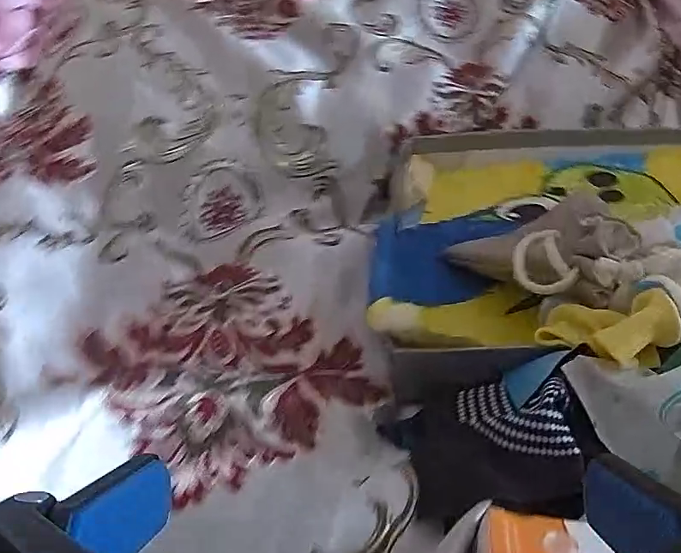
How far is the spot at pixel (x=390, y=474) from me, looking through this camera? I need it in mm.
262 mm

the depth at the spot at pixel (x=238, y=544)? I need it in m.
0.243 m

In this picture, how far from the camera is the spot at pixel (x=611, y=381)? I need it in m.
0.250 m

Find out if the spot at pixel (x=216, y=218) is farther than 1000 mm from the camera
no

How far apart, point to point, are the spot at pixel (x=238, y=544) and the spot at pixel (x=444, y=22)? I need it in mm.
499 mm

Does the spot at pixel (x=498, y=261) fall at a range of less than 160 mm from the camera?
no

